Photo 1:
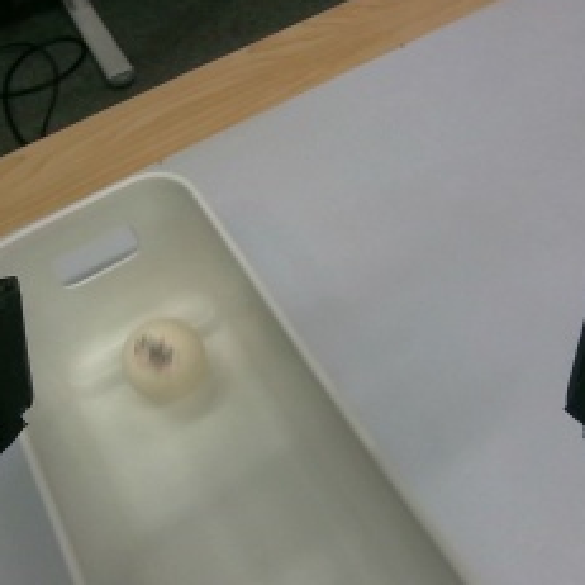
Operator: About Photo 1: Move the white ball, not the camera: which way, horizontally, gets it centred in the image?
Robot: Right
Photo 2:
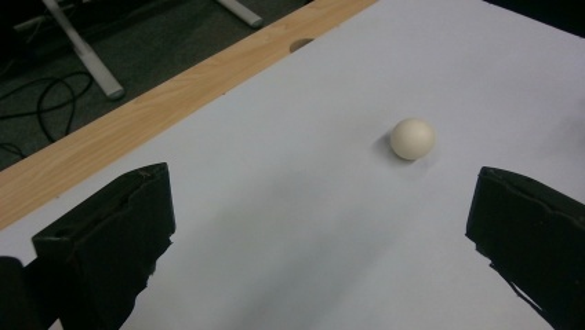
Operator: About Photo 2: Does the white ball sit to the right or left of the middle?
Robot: Right
